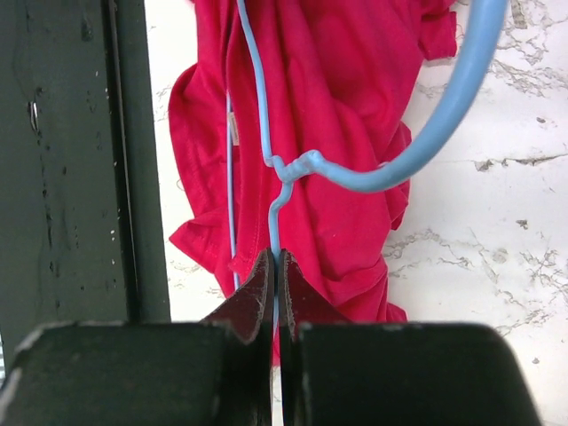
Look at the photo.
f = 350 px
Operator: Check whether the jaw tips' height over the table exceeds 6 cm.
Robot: Yep
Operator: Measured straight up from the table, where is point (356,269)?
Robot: 4.7 cm
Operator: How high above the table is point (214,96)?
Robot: 2.6 cm
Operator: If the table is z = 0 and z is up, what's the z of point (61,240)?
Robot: 0.0 cm
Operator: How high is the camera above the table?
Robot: 28.9 cm
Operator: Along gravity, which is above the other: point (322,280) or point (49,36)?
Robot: Point (322,280)
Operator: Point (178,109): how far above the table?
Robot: 1.9 cm
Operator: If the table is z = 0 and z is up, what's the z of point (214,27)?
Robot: 3.6 cm
